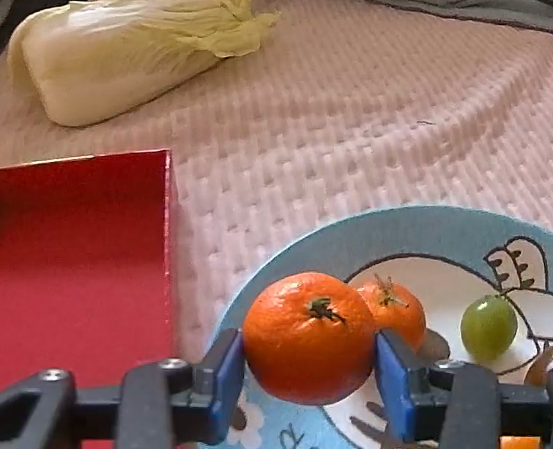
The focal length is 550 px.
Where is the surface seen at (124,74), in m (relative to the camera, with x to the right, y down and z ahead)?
(-0.103, -0.100, 0.345)

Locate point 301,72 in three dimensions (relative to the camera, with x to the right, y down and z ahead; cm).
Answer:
(1.8, -11.2, 39.0)

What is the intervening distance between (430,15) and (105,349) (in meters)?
0.41

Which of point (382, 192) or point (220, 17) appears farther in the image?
point (220, 17)

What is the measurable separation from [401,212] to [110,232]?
0.15 metres

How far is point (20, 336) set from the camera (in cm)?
23.8

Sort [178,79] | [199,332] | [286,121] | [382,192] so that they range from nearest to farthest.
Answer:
[199,332]
[382,192]
[286,121]
[178,79]

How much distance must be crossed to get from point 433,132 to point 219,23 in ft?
0.58

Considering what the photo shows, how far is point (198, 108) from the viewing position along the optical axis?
346mm

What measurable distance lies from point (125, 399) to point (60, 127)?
12.14 inches

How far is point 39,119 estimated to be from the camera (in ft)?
1.20

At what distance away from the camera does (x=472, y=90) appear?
374 millimetres

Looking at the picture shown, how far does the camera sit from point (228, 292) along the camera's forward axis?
0.26 m

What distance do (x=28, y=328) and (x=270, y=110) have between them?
20.2cm

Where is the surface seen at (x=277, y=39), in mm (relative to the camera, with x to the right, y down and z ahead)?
(0, -152, 431)

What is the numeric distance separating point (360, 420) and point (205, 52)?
0.28m

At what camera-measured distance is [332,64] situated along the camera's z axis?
40.2cm

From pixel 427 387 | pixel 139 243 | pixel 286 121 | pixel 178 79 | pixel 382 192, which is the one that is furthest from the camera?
pixel 178 79

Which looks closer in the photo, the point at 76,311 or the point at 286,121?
the point at 76,311

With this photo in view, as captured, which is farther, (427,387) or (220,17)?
(220,17)

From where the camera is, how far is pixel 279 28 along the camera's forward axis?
1.457 feet

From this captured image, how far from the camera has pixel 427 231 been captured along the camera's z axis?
0.26m

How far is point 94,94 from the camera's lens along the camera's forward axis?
1.121 ft
